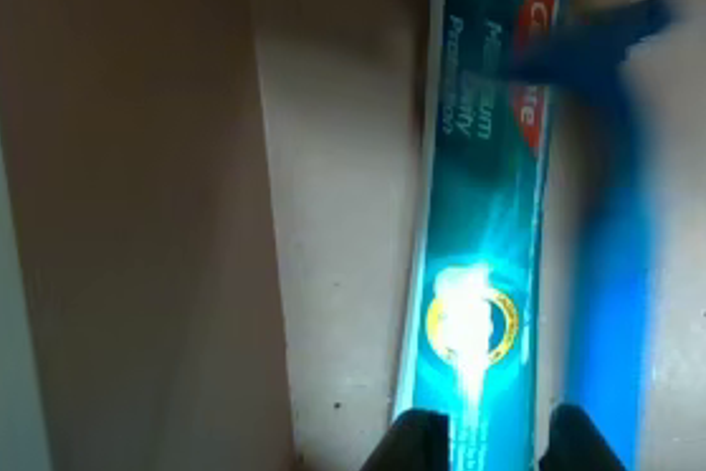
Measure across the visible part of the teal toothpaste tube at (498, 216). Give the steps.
Real span ~ 1.9 cm
Edges: (422, 212), (540, 219)
Apparent span = sqrt((540 - 422)**2 + (219 - 212)**2) = 118 px
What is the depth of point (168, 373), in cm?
9.7
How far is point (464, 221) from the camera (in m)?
0.13
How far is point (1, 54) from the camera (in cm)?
6.5
